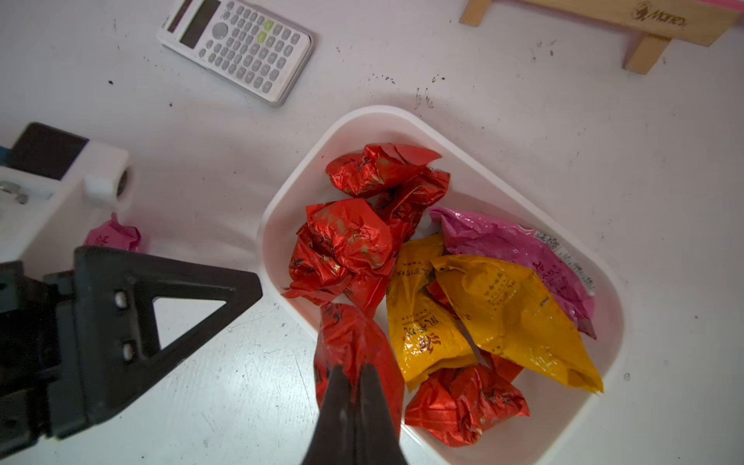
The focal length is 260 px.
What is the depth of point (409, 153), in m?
0.194
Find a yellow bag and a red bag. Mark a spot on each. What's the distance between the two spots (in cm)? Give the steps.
Yellow bag: at (517, 325), depth ≈ 15.8 cm
Red bag: at (463, 399), depth ≈ 16.4 cm
Offset across the image ≈ 5.5 cm
Depth offset = 16.4 - 15.8 = 0.6 cm
Straight-line distance = sqrt(offset across the image^2 + depth offset^2) = sqrt(5.5^2 + 0.6^2) = 5.5 cm
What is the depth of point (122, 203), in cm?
16.9
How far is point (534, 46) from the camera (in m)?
0.262
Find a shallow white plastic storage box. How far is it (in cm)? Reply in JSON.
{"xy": [523, 441], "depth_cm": 17.7}
